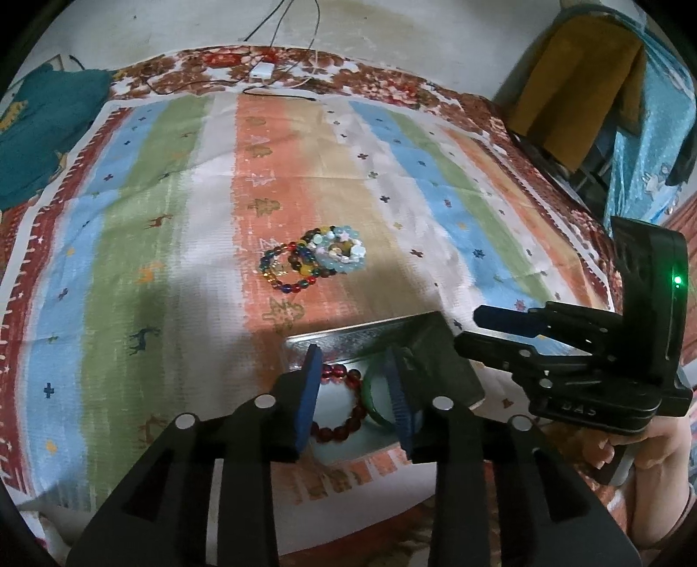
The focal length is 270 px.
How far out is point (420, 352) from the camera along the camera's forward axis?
0.25 meters

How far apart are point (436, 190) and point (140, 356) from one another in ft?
1.71

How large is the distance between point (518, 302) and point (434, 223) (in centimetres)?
18.4

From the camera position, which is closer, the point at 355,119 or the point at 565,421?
the point at 565,421

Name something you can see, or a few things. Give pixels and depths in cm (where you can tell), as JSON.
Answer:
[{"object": "dark red bead bracelet", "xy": [340, 430]}, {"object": "metal tin", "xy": [349, 338], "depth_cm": 20.1}, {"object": "striped cloth", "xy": [144, 227], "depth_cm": 24.8}]

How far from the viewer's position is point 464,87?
973mm

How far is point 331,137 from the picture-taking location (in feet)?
1.61

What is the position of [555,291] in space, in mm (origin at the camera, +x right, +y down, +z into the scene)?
(419, 7, 441)

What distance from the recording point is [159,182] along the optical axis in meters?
0.27

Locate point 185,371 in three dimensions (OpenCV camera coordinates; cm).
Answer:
(-14.0, 7.0, 18.5)

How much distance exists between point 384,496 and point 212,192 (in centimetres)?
39.6

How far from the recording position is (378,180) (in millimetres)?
430

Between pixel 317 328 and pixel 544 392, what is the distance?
0.669 feet

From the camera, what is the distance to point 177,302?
218 mm

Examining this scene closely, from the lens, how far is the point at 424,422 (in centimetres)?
7.1

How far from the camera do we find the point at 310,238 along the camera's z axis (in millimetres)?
314

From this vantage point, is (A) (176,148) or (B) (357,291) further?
(A) (176,148)

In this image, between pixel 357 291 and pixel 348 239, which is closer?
pixel 357 291
